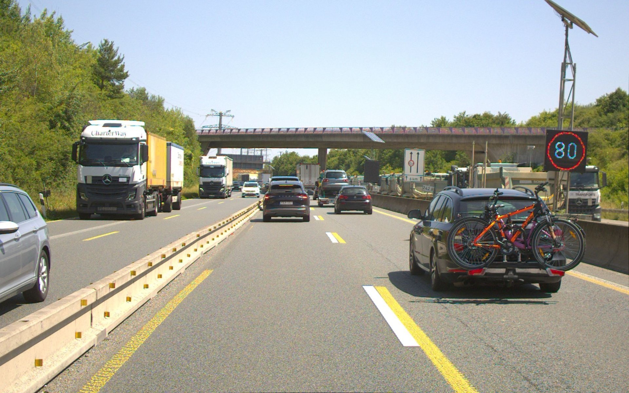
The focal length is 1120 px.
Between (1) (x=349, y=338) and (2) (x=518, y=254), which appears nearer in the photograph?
(1) (x=349, y=338)

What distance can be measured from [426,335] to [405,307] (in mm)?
2353

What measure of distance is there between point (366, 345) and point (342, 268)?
9072mm

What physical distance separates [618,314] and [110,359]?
6.37 m

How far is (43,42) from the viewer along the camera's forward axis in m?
72.5

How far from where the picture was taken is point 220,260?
2132cm

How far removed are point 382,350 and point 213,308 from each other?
371 cm

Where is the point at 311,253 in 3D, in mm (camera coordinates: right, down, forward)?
(-27, 1278, 23571)

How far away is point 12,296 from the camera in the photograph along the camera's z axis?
38.9ft

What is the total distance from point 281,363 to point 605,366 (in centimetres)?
269

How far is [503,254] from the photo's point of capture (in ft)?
45.5

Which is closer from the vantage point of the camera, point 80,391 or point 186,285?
point 80,391

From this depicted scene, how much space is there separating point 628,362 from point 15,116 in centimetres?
4622

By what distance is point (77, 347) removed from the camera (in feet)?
30.4

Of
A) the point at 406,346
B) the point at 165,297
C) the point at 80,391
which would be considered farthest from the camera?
the point at 165,297

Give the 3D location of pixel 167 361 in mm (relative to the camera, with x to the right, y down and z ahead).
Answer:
(-1212, 1410, 9424)

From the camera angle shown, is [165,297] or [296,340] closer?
[296,340]

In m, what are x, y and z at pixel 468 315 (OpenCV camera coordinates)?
(1.79, 1.40, 12.84)

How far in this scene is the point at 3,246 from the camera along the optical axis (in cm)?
1197

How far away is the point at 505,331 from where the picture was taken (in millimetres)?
11457

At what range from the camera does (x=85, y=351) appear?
9.27 metres

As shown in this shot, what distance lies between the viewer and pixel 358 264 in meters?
20.4

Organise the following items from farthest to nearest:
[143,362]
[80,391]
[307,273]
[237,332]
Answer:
[307,273] → [237,332] → [143,362] → [80,391]
